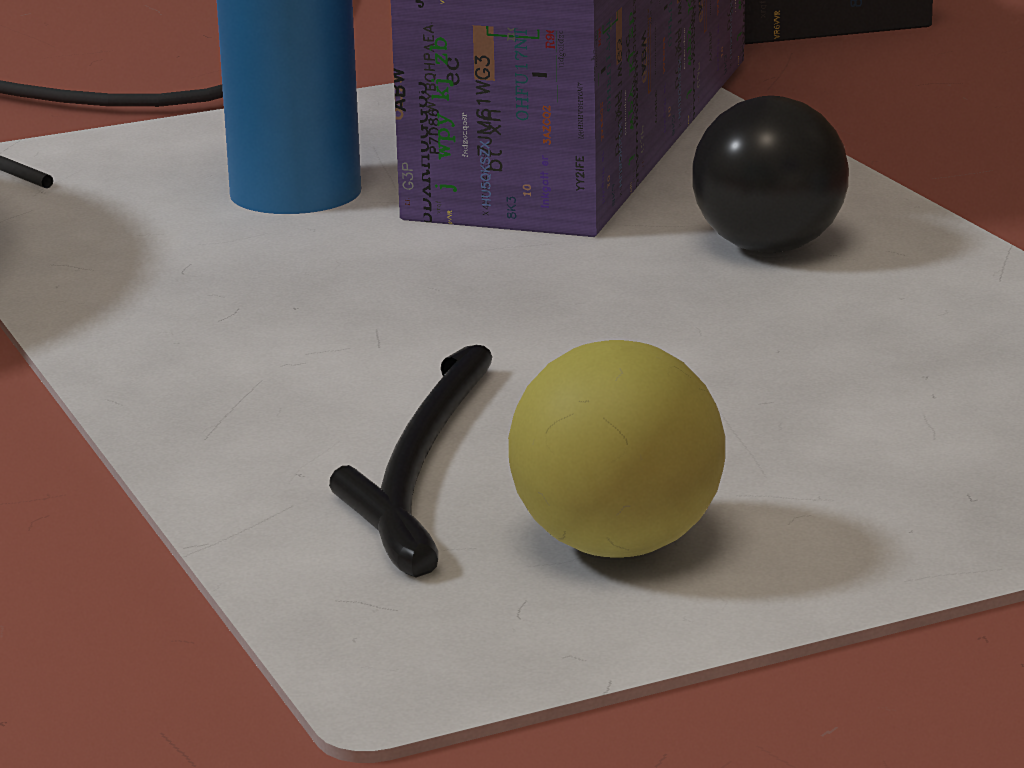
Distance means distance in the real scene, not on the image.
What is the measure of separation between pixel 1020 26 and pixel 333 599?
44.7cm

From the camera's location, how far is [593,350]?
1.715ft

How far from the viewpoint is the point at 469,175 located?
70.7 centimetres

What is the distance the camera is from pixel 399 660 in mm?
498

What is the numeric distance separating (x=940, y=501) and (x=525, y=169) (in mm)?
188

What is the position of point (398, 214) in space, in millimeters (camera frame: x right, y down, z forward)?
(-31, -46, 724)

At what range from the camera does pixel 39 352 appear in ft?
2.099

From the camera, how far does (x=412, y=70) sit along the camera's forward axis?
701 mm

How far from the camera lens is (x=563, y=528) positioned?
1.707 feet

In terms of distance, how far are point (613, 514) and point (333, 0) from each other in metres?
0.242

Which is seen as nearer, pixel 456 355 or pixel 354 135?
pixel 456 355

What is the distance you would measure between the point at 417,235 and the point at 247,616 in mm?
212

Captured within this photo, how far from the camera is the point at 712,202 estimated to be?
0.676 meters

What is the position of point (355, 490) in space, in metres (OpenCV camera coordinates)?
(-0.032, 0.022, 0.552)

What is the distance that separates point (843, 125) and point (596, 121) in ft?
0.419

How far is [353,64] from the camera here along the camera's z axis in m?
0.725

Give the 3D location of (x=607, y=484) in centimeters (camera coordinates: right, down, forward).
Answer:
(1.8, 1.9, 51.0)

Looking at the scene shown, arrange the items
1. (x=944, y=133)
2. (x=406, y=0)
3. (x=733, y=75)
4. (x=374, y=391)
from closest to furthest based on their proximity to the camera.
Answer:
(x=374, y=391)
(x=406, y=0)
(x=944, y=133)
(x=733, y=75)

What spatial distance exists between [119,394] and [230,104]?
0.133 meters

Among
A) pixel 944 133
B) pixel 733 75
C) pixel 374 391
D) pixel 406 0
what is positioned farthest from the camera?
pixel 733 75

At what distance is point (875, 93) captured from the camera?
82.2 cm

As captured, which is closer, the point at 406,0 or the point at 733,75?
the point at 406,0

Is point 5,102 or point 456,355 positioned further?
point 5,102
